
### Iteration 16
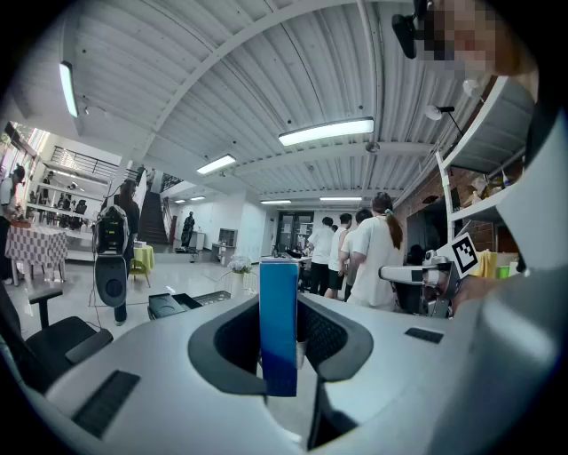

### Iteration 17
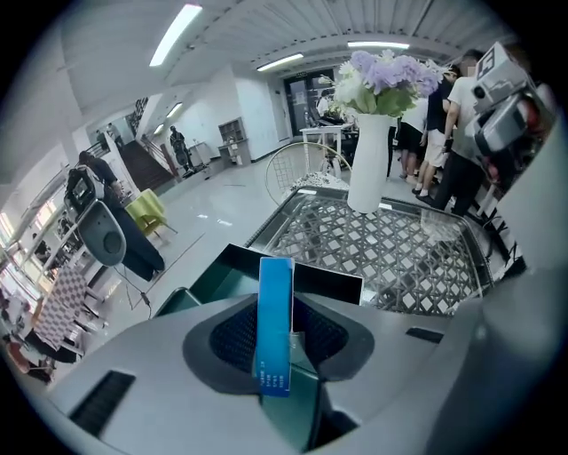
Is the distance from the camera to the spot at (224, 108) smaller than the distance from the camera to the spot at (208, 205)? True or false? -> false
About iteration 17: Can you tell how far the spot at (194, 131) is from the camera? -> about 342cm
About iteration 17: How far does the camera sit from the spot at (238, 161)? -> about 328cm
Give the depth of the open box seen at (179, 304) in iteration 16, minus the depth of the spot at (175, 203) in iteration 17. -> -199cm
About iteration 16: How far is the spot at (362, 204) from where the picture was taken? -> about 437cm
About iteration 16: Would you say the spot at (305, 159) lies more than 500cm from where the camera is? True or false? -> false
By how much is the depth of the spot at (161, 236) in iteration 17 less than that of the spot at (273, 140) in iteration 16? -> 45cm
